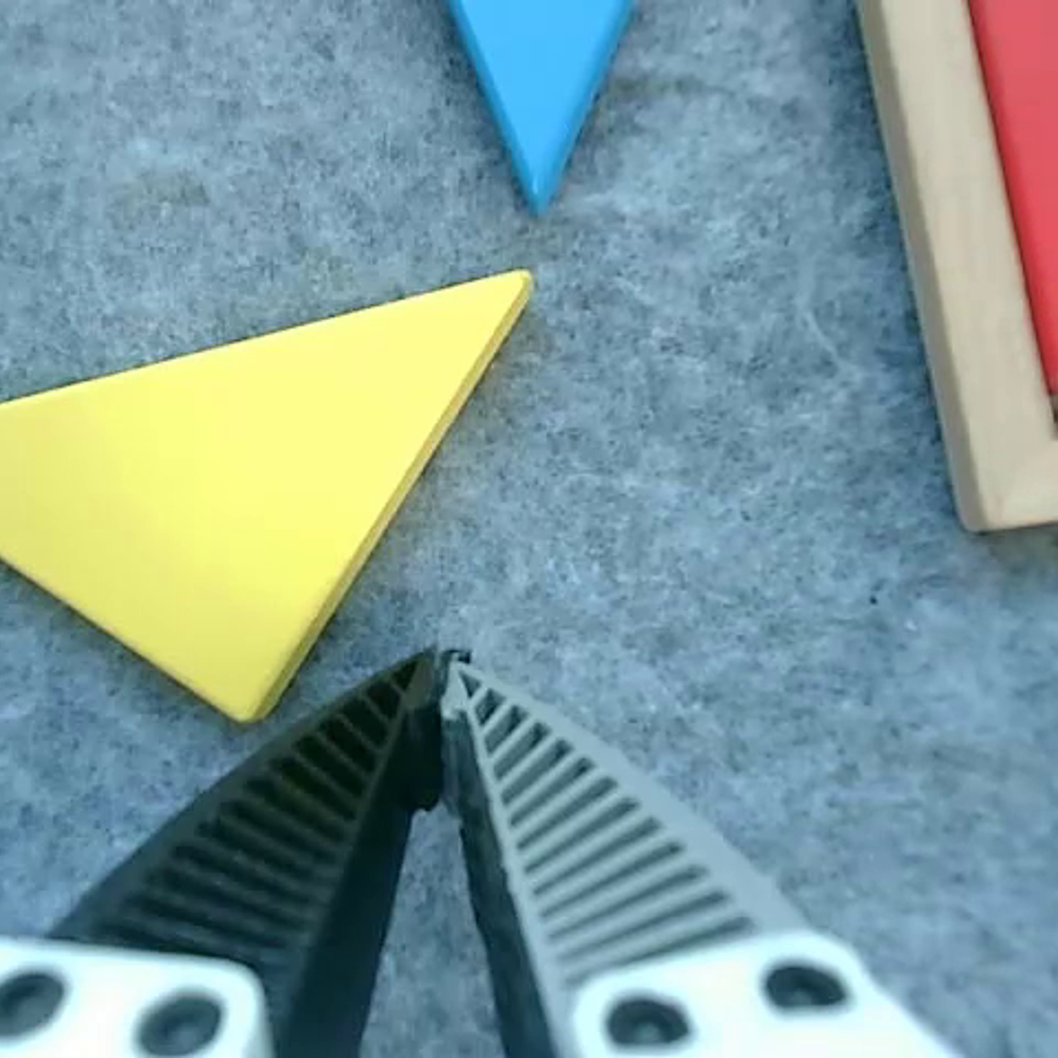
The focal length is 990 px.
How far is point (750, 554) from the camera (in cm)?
12.6
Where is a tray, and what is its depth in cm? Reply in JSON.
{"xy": [940, 289], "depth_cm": 11.7}
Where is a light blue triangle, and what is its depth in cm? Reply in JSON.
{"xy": [541, 67], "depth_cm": 12.4}
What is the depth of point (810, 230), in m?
0.127
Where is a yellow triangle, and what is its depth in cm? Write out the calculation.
Location: (214, 497)
Edges: (188, 356), (277, 702)
Apparent span = √((277 − 188)² + (702 − 356)²) = 357 px
True span ≈ 4.5 cm
Depth = focal length × true span / apparent span = 990 × 4.5 / 357 = 12.5 cm
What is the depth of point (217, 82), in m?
0.137
